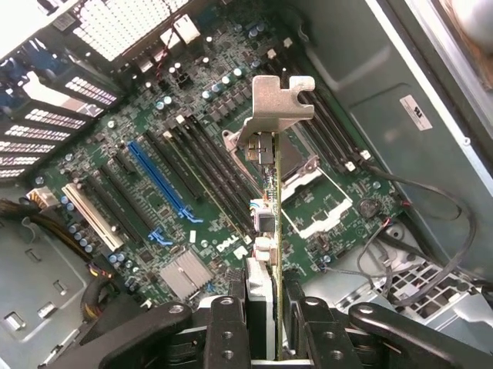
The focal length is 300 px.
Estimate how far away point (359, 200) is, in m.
0.344
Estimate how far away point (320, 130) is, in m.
0.331
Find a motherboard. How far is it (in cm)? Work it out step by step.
Position in the image: (158, 191)
Edges: (135, 88), (317, 273)
Span in the image = √((317 - 135)² + (273 - 88)²) = 260 px
Physical span ≈ 28.9 cm
Depth = focal length × physical span / span in the image = 300 × 28.9 / 260 = 33.3 cm
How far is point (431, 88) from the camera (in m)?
0.187
